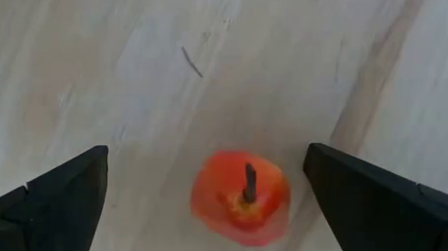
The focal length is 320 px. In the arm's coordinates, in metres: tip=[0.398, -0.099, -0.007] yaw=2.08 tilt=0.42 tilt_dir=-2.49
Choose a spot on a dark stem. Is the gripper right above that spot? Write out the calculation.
Dark stem: pixel (250, 173)
Spot straight below the gripper: (207, 155)
Error right in the picture ≈ 0.012 m
Error up in the picture ≈ -0.005 m
Picture right, in the arm's axes = (cos(yaw), sin(yaw)) = (cos(2.08), sin(2.08)) = (-0.487, 0.873)
Picture up, in the arm's axes = (-sin(yaw), cos(yaw)) = (-0.873, -0.487)
Move = error right · picture right + error up · picture up = 0.012 · (-0.487, 0.873) + (-0.005) · (-0.873, -0.487) = (-0.001, 0.013) m
New position = tip + move = (0.398, -0.099) + (-0.001, 0.013) = (0.397, -0.086) m
Distance to move = √((-0.001)² + 0.013²) = 0.013 m
Lined up (within 0.02 m)? 0.013 < 0.02, so yes
